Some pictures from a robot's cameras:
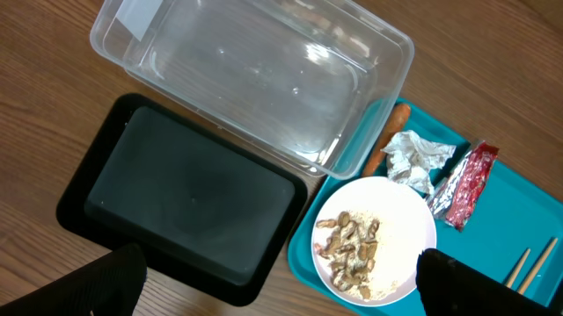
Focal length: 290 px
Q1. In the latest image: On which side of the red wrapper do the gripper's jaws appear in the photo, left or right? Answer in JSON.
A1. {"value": "left"}

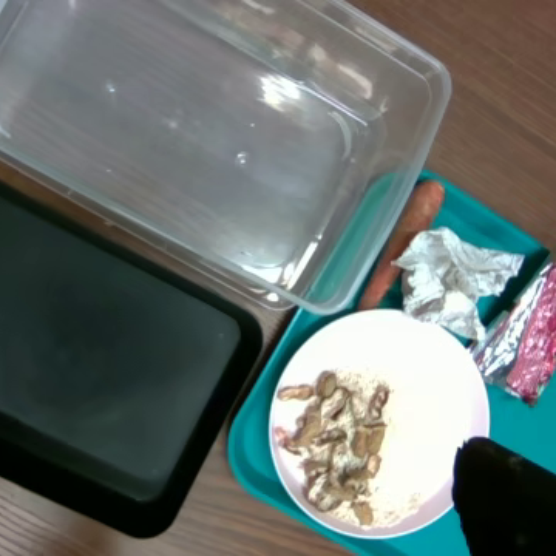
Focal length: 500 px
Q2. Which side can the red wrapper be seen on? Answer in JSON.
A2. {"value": "right"}

